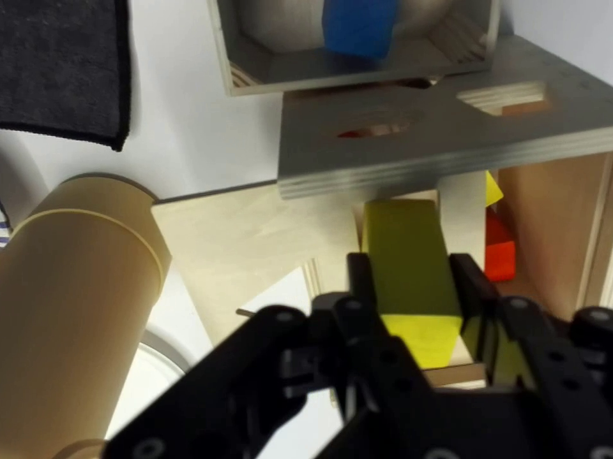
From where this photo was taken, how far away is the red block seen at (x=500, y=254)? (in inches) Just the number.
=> 11.0
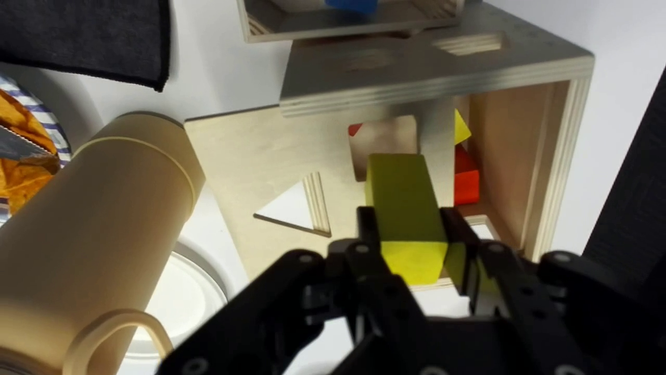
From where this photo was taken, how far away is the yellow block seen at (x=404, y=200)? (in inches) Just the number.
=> 6.6
